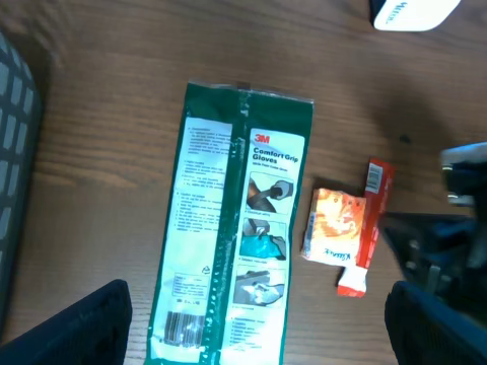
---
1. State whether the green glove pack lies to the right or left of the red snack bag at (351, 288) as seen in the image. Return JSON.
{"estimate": "left"}
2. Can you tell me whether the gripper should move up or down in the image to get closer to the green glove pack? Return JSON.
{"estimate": "down"}
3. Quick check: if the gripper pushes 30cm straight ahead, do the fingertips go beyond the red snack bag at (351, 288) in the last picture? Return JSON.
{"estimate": true}
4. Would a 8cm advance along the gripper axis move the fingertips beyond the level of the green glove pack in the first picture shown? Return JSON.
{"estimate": false}
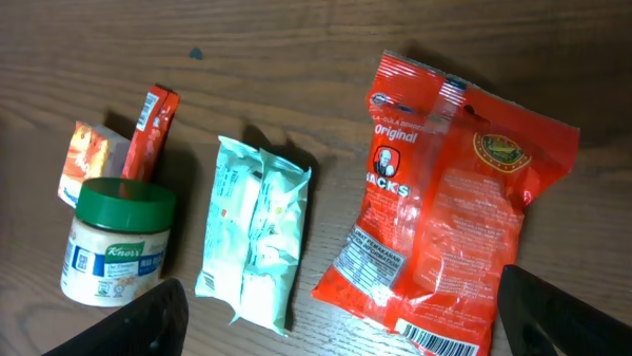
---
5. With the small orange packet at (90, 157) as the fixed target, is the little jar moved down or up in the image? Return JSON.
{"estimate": "up"}
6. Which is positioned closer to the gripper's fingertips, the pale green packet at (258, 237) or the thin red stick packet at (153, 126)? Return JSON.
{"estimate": "pale green packet"}
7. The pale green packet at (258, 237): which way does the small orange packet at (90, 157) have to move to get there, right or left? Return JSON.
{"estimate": "right"}
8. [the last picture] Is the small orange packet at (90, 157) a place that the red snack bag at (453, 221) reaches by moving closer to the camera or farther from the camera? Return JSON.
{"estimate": "farther"}
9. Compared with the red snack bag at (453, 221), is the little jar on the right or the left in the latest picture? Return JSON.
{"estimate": "left"}
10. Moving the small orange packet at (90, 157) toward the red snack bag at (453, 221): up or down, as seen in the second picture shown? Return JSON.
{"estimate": "down"}
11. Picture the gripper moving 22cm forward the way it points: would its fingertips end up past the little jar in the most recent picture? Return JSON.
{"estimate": true}
